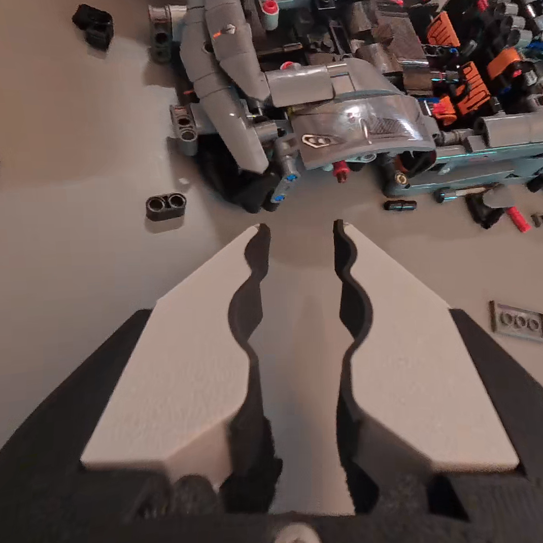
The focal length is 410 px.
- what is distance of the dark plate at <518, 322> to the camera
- About 0.192 m.
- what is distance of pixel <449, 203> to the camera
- About 0.210 m.
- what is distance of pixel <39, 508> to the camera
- About 0.060 m.
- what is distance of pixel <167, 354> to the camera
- About 0.084 m.
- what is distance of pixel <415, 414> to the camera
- About 0.069 m.
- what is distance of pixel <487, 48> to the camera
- About 0.196 m.
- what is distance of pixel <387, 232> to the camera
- About 0.194 m.
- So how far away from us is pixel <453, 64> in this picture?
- About 0.203 m.
